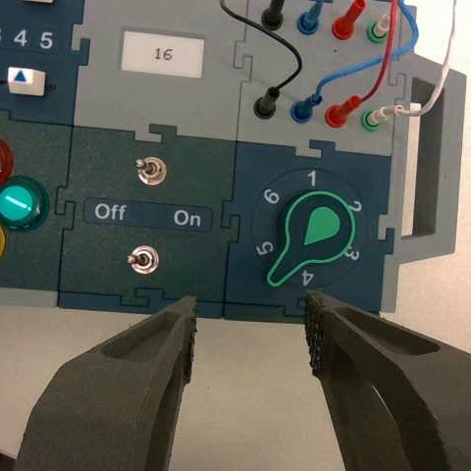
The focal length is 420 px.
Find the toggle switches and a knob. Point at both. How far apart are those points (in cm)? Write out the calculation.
Toggle switches: at (143, 259), depth ≈ 24.9 cm
Knob: at (319, 231), depth ≈ 23.6 cm
Gap in the image plane ≈ 10.3 cm
Depth gap = 24.9 - 23.6 = 1.3 cm
Total distance = √(gap in the image plane² + depth gap²) = √(10.3² + 1.3²) = 10.4 cm
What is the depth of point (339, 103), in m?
0.259
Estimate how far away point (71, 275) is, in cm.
24.6
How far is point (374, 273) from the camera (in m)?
0.261
